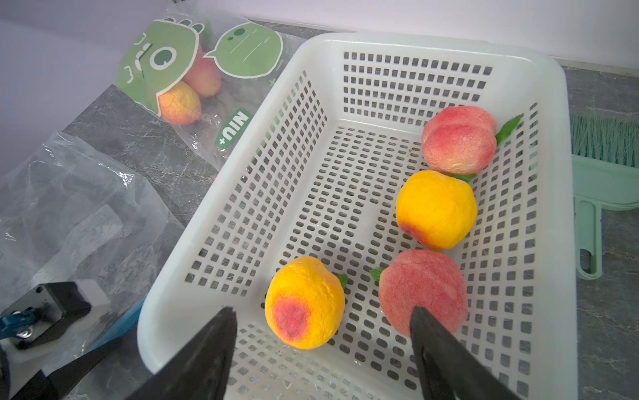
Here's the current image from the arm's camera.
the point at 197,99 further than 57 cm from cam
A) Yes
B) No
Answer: B
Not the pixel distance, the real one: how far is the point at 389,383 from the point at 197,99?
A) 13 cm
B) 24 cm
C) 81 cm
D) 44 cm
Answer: D
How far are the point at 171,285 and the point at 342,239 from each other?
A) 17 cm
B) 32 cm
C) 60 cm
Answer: A
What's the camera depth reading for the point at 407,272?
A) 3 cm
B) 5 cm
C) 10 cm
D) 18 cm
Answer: D
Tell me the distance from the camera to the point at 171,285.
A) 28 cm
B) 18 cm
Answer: B
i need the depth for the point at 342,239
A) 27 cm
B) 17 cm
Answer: A
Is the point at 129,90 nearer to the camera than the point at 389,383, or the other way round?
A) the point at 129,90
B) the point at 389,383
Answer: B
